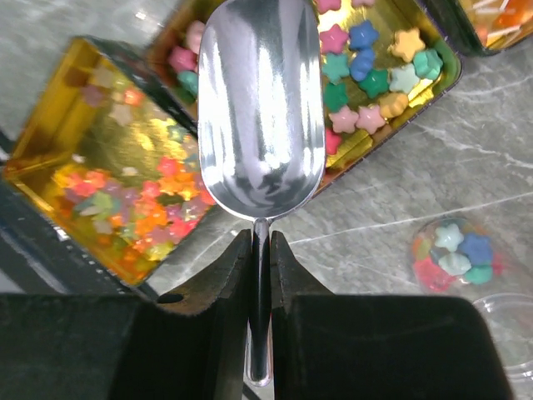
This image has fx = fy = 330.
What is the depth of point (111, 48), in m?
0.260
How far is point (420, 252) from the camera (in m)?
0.295
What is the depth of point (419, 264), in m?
0.294
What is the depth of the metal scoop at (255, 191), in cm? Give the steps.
True span ≈ 4.0 cm
Edges: (211, 193), (315, 190)
Span in the image = sqrt((315 - 211)^2 + (193 - 190)^2) = 104 px
Depth = focal length * true span / span in the image = 330 * 4.0 / 104 = 12.7 cm
